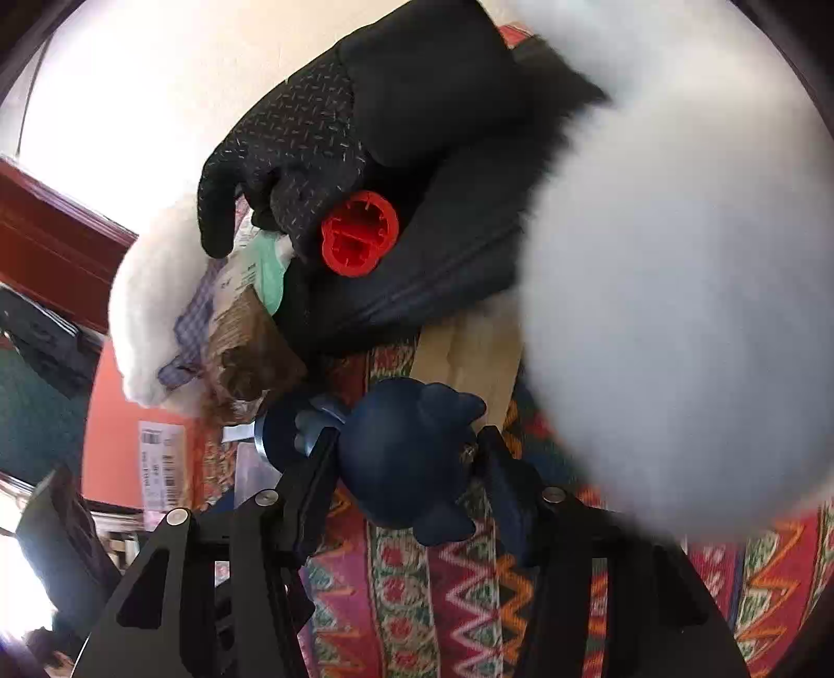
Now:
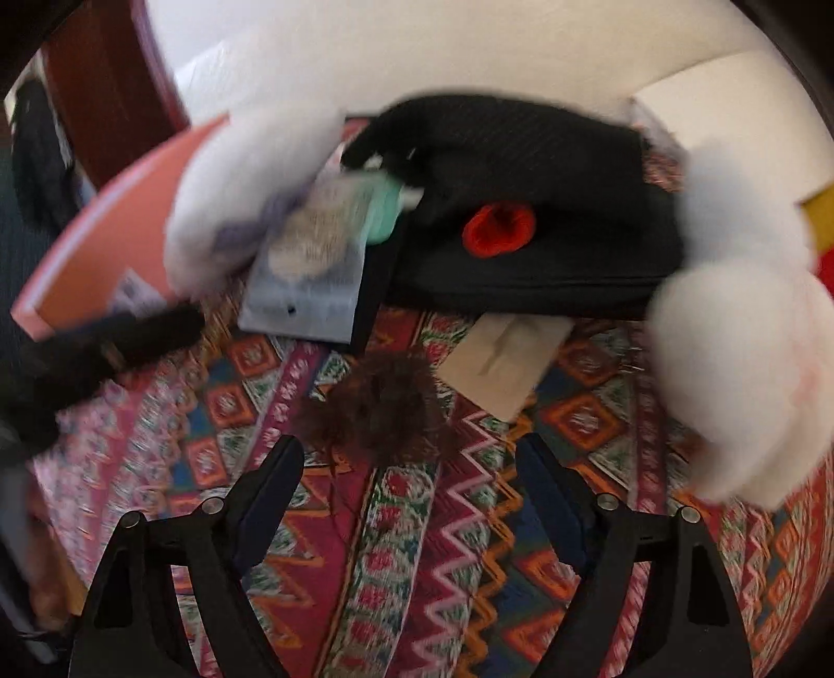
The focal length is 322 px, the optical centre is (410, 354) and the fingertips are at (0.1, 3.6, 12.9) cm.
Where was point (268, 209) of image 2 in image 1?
[182, 334]
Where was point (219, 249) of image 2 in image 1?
[175, 388]
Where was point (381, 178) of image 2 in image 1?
[260, 240]
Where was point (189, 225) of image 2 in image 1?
[137, 380]
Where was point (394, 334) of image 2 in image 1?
[349, 390]
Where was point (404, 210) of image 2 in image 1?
[289, 261]
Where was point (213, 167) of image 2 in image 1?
[122, 327]
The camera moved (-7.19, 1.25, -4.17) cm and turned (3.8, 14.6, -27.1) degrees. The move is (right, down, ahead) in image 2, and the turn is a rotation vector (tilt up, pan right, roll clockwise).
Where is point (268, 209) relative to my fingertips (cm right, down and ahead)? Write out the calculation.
Same point in image 1: (182, 334)
Lens distortion: too large to triangulate
Estimated depth ≈ 17.1 cm
Right of the camera ≈ -8.8 cm
Down from the camera ≈ -8.9 cm
From the fingertips = (right, down, depth) − fingertips = (-8.8, -8.9, 17.1) − (0.1, 3.6, 12.9) = (-8.9, -12.5, 4.2) cm
Between the fingers? no
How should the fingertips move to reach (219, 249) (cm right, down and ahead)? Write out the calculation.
Same point in image 1: (175, 388)
Lens distortion: too large to triangulate
Estimated depth ≈ 17.8 cm
Right of the camera ≈ -12.7 cm
Down from the camera ≈ -7.0 cm
From the fingertips = (right, down, depth) − fingertips = (-12.7, -7.0, 17.8) − (0.1, 3.6, 12.9) = (-12.8, -10.6, 4.9) cm
Between the fingers? no
